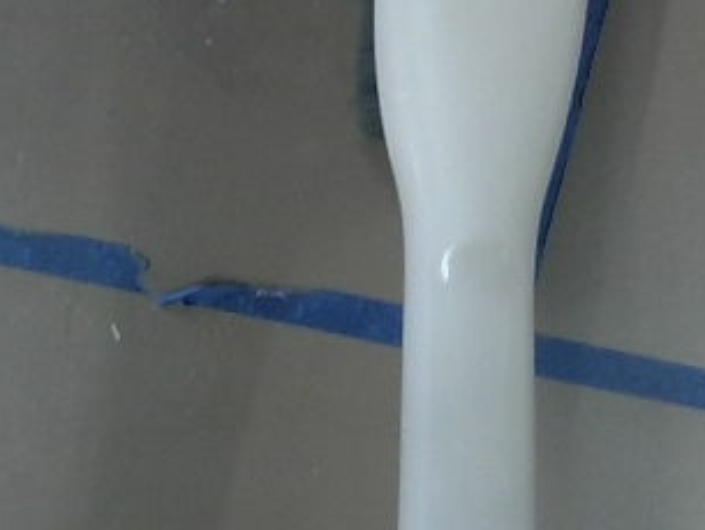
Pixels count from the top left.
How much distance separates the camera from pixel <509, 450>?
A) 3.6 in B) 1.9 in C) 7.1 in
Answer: C
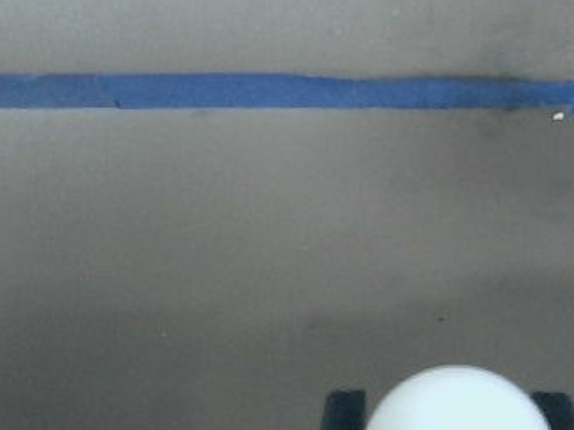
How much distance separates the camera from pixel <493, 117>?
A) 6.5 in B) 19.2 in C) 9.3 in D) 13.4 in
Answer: C
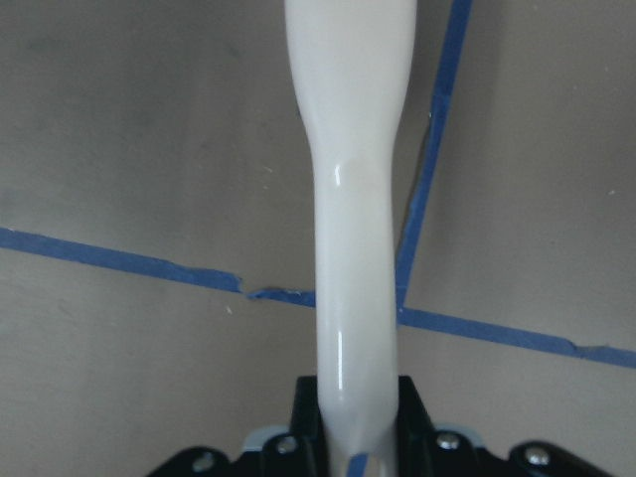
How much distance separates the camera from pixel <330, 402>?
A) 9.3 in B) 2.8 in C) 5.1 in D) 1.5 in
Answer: C
